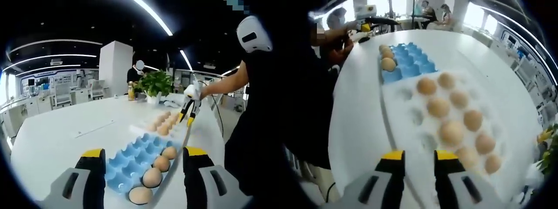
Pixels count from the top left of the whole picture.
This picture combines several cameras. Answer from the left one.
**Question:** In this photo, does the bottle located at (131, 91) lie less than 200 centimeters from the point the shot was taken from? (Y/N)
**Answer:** Y

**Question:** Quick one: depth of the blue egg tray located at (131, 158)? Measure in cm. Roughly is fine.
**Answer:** 21

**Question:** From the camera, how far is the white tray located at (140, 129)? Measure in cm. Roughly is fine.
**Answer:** 38

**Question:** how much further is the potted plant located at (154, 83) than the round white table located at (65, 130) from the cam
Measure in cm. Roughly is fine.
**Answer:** 45

